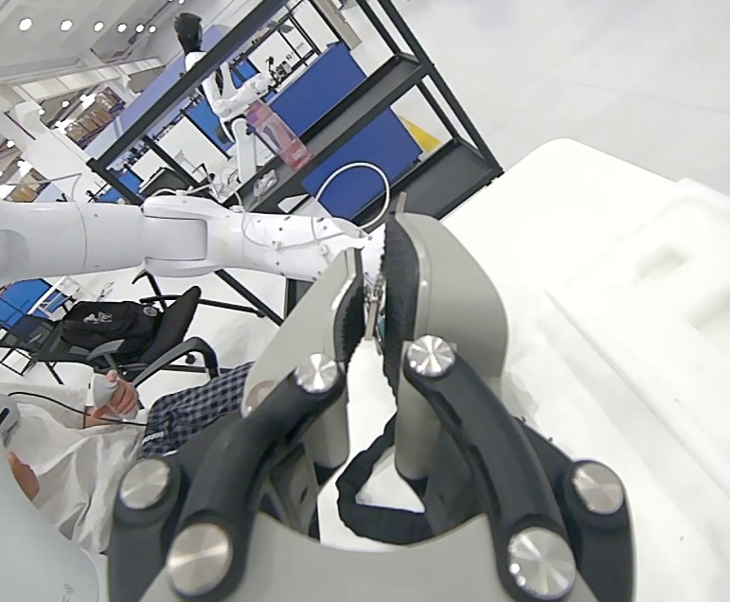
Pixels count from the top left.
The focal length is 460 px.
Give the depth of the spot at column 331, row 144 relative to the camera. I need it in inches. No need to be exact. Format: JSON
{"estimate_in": 47}
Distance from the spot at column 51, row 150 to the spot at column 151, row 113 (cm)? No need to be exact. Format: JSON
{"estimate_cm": 550}
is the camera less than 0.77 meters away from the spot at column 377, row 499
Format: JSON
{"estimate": true}
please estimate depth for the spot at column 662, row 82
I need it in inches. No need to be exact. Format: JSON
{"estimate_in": 63}
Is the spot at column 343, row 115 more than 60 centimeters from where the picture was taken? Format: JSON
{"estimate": true}
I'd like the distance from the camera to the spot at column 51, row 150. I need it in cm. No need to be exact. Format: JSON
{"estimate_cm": 530}
